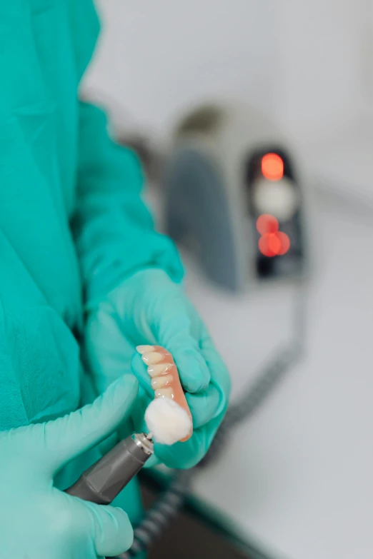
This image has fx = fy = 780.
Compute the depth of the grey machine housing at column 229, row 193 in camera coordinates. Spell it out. Nine hundred thirty-four millimetres.
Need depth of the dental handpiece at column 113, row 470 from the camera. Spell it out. Four hundred ninety-four millimetres.
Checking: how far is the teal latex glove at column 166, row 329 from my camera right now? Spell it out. Five hundred eighty-nine millimetres.
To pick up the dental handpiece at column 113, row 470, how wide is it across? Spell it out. Twenty-three millimetres.
